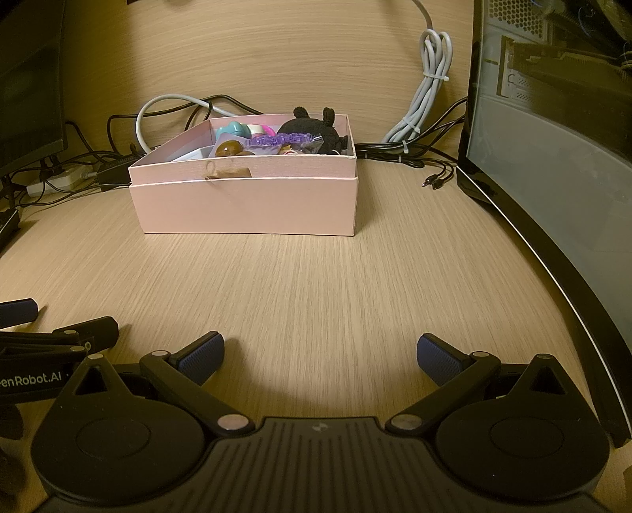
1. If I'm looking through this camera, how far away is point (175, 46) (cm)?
30.0 cm
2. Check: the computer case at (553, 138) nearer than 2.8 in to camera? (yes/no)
no
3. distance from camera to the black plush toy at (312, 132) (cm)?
28.5 cm
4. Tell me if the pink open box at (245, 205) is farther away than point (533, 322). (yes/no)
yes
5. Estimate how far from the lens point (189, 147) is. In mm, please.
298 mm
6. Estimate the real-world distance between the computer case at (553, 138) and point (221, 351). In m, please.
0.270 m
